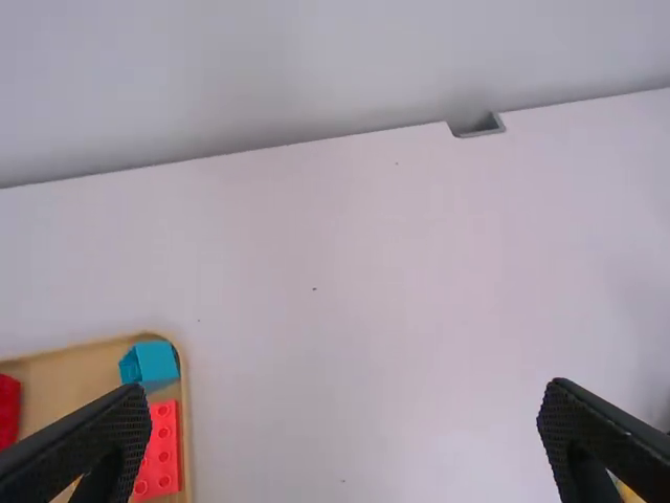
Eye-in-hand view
Question: Could you estimate how far the red studded brick at (161, 451) is from the camera? In mm, please. Just the number.
Answer: 294

Question: Could you estimate how far the teal block at (158, 359) is from the camera? In mm, please. Just the number.
Answer: 317

Question: Could you estimate how far the spot at (601, 340) is from the camera? In mm, please. Just the number.
Answer: 358

Question: Could you estimate how far the spot at (92, 454) is from the camera? In mm, please. Just the number.
Answer: 74

Question: Could you estimate how far the spot at (580, 406) is from the camera? In mm, please. Just the number.
Answer: 79

Question: Could you estimate how far the spot at (302, 217) is from the camera? In mm, please. Just the number.
Answer: 412

Question: Determine the distance from the spot at (580, 406) to the teal block at (158, 359). In mm, please. Just the number.
Answer: 309

